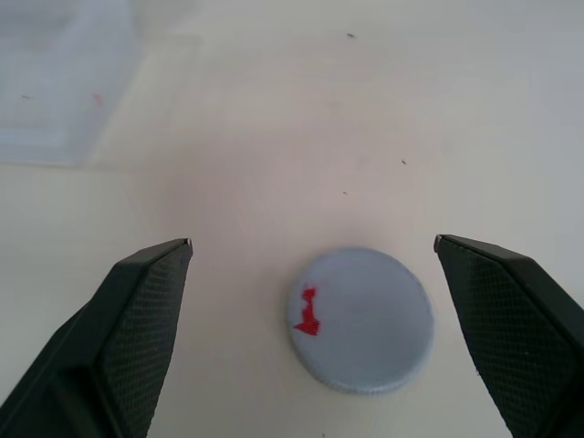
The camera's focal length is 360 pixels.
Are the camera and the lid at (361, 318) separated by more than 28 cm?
No
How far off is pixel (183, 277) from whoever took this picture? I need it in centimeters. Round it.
10 cm
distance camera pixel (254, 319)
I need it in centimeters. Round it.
13 cm
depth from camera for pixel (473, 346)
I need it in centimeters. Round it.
8 cm
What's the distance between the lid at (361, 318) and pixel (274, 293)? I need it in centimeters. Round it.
3 cm
